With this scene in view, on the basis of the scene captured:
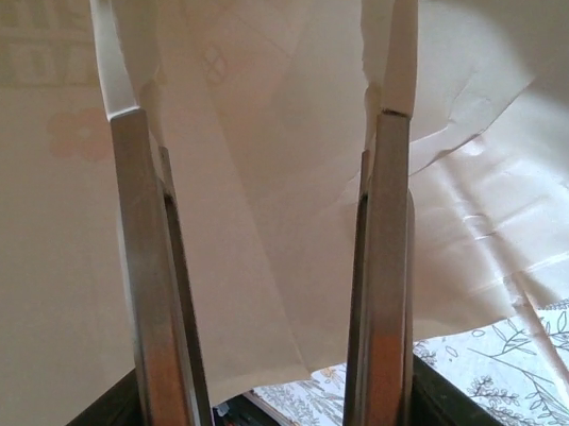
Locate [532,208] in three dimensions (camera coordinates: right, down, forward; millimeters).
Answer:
(95, -2, 160)

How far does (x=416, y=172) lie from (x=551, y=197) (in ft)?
0.173

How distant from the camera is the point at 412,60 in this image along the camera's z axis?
0.093 meters

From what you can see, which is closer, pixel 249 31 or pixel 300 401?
pixel 249 31

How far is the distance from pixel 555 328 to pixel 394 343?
0.455ft

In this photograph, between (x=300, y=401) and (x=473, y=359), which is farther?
(x=300, y=401)

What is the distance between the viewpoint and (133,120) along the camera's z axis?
8.4 centimetres

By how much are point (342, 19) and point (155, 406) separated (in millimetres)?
172

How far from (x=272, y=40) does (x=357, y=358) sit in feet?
0.609

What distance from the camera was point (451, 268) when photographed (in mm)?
193

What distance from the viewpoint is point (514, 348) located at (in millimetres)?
187

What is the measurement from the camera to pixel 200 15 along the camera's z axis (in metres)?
0.237

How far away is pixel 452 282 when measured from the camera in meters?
0.195

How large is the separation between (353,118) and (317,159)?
35mm

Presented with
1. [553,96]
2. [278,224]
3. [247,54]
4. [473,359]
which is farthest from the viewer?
[278,224]

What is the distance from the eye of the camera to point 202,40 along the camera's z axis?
0.241m

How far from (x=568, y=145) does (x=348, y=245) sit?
118 mm

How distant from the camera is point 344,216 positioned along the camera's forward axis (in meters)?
0.230

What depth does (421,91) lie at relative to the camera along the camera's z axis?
172mm

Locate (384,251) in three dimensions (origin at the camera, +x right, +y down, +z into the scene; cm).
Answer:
(1.8, 0.7, 7.6)

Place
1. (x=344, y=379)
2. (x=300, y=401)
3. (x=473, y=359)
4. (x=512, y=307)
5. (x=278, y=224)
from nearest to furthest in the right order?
1. (x=512, y=307)
2. (x=473, y=359)
3. (x=278, y=224)
4. (x=344, y=379)
5. (x=300, y=401)

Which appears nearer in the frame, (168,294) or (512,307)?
(168,294)

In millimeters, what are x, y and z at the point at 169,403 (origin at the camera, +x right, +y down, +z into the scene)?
(-19, 32, 67)
